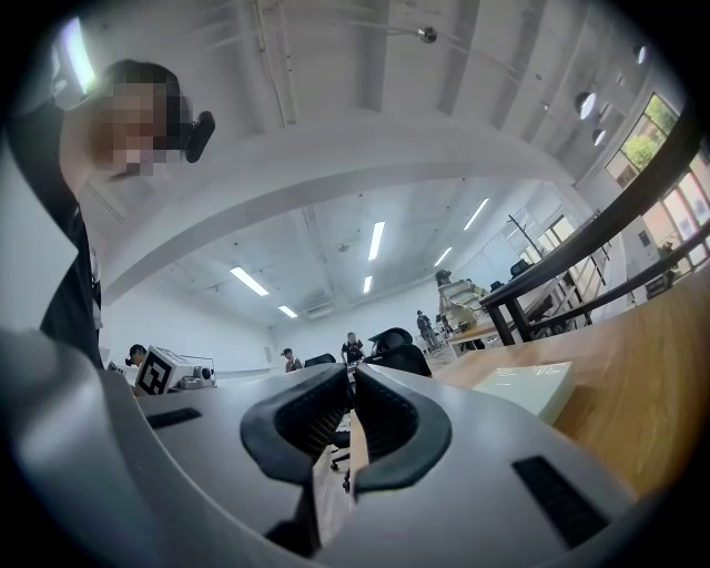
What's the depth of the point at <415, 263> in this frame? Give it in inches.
252.9 inches

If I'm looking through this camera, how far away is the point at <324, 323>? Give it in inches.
239.7 inches

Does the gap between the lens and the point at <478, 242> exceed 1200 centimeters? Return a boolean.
false

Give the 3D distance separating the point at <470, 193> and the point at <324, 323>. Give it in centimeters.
665.5 centimeters

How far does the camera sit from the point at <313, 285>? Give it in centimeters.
535.9 centimeters

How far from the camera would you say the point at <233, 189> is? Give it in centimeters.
110.1 centimeters

